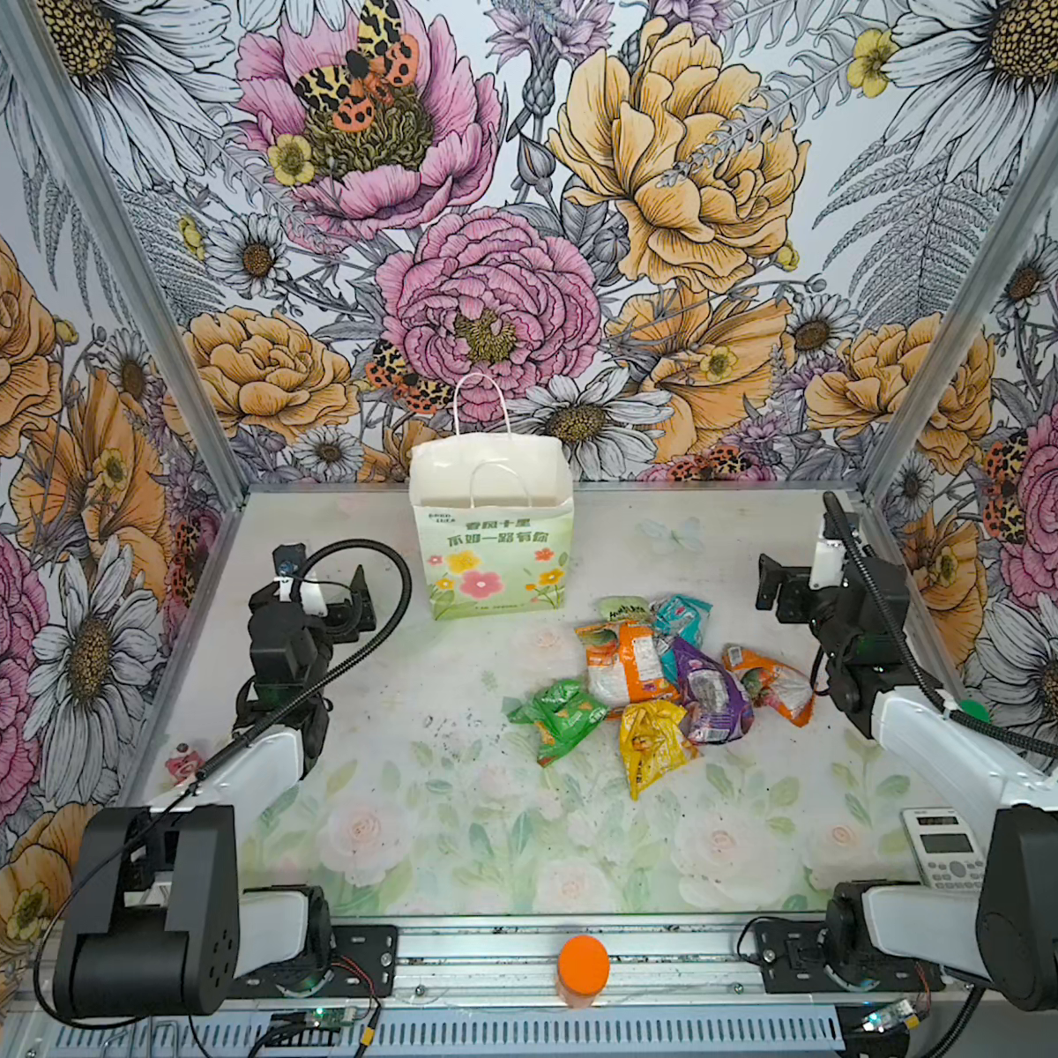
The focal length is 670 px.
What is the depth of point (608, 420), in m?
1.166
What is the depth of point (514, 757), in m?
0.911
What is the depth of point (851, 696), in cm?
65.1
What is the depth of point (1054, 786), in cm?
47.6
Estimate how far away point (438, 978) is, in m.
0.750
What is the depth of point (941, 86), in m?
0.796
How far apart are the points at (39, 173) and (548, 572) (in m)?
0.786
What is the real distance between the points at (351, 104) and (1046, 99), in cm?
83.4
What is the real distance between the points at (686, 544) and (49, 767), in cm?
95.4
